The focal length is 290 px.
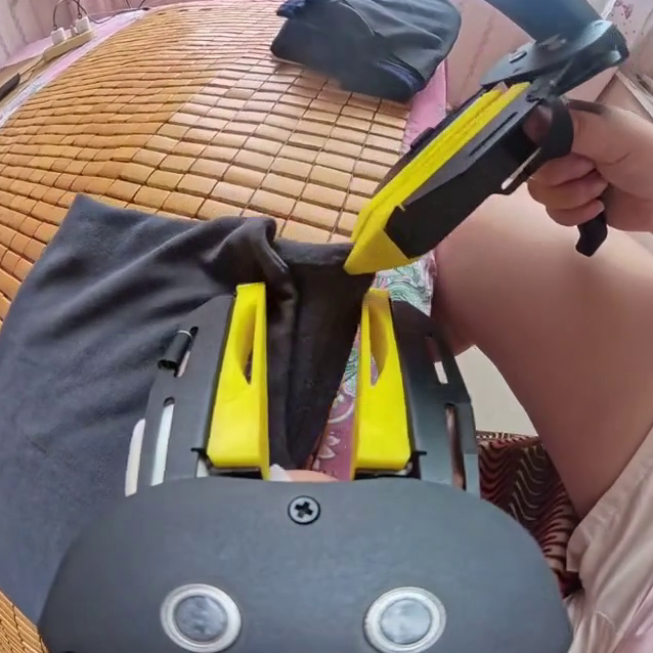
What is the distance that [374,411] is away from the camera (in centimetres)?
7.6

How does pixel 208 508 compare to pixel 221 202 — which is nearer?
pixel 208 508

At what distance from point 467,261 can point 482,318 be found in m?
0.07

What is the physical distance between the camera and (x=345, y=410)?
24.8cm

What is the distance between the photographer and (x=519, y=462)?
0.35m

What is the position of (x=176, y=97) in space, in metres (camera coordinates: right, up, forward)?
(-0.259, 0.383, 0.350)

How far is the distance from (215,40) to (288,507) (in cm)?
83.9

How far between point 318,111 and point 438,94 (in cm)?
28.4

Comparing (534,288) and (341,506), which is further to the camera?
(534,288)

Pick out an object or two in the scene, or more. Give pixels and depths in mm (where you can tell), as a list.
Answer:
- folded dark navy garment (373, 29): 289 mm
- bamboo mat (180, 111): 338 mm
- gray short-sleeve shirt (98, 324)

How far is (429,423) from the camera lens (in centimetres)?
7.3

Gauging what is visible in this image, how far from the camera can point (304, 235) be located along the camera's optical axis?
11.33 inches

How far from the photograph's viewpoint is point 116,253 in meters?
0.24

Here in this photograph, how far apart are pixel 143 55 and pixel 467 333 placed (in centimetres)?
91.3

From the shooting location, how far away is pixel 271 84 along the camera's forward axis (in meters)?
0.37

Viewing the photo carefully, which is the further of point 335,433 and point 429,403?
point 335,433

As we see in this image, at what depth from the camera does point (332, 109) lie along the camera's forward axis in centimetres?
35.4

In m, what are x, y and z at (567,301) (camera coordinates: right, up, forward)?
(0.218, 0.014, 0.208)
